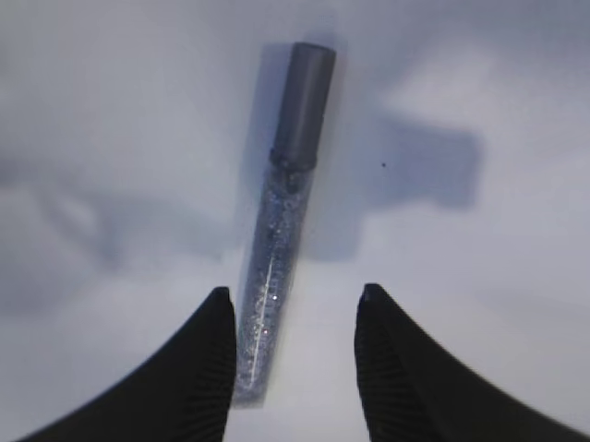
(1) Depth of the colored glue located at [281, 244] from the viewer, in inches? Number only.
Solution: 5.9
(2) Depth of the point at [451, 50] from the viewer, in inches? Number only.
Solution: 4.9
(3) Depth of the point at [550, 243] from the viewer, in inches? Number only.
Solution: 5.8
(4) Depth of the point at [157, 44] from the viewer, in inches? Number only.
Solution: 5.1
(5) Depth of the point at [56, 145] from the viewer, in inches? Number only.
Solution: 5.9
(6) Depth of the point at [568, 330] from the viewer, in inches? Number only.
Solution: 6.3
